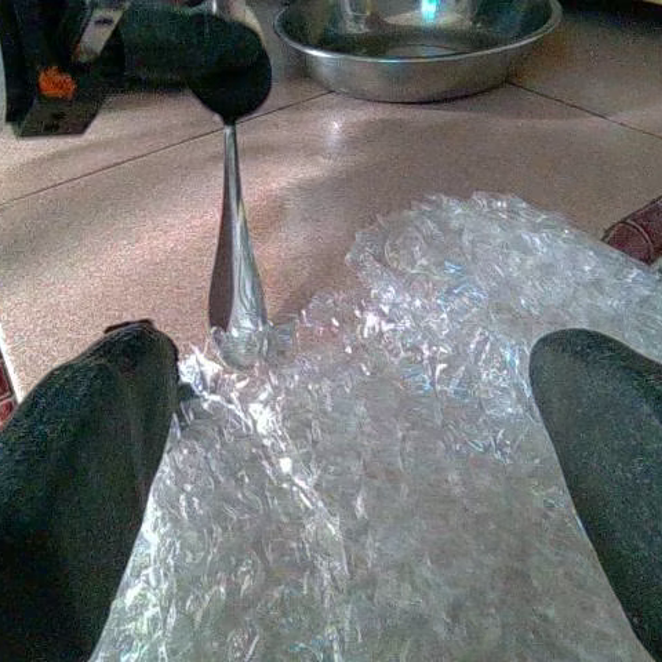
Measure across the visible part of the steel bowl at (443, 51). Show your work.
Physical span ≈ 12.3 cm
Opposite edges: (297, 51), (528, 51)
Apparent span = 528 − 297 = 231 px
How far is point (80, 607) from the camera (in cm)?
6.2
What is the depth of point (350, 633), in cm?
8.5
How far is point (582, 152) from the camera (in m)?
0.238
